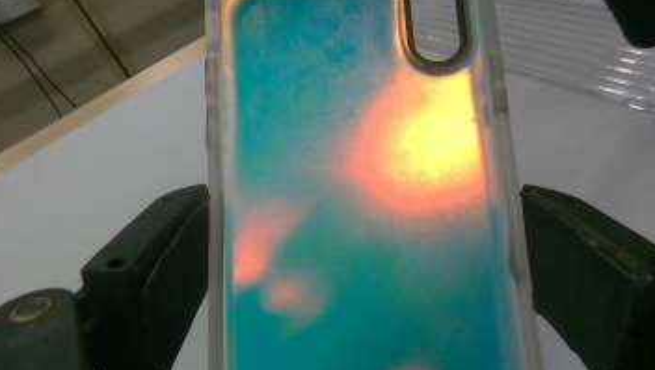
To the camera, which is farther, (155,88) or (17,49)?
(17,49)

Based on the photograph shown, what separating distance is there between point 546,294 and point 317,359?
47 millimetres

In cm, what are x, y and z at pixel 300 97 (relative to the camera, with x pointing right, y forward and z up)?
(-0.6, 8.6, 1.9)

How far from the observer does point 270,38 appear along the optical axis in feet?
0.290

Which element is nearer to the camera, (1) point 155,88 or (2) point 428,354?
(2) point 428,354

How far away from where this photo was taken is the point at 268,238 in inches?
3.20

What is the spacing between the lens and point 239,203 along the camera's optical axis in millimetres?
82

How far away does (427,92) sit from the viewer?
8.6 centimetres

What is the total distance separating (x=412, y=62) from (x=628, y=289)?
2.23 inches

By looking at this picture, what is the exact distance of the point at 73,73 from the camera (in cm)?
126.1

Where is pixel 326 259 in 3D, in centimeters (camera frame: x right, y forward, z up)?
(0.0, 8.1, -1.5)

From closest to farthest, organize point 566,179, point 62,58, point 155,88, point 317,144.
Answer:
point 317,144, point 566,179, point 155,88, point 62,58

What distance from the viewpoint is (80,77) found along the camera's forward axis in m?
1.280

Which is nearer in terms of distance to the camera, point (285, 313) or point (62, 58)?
point (285, 313)

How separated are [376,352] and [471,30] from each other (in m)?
0.070

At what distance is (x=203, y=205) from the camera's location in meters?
0.085

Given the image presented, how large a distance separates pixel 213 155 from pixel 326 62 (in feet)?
0.104

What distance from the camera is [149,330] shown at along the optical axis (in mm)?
67

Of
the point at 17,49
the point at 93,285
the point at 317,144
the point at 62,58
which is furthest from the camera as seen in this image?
the point at 62,58

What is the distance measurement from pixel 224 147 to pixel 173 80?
12.98 inches

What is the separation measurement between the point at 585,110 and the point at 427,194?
19.0cm

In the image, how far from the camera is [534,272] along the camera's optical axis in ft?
0.273

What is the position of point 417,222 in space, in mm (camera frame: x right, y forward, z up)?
(18, 81, -7)
